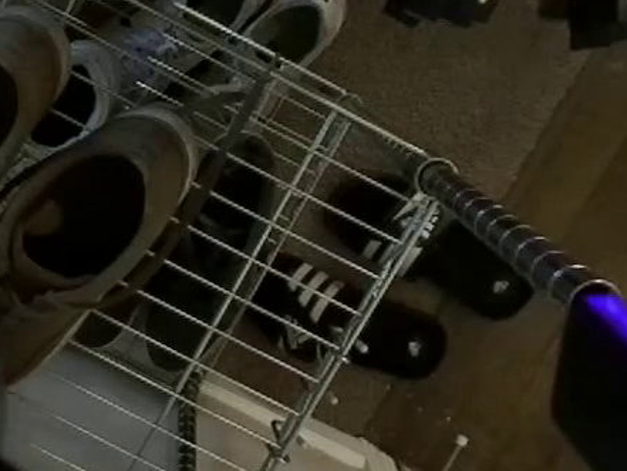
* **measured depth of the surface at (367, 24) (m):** 1.39
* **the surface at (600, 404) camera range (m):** 0.16
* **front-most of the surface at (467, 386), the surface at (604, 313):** surface at (604, 313)
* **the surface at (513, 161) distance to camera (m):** 1.46
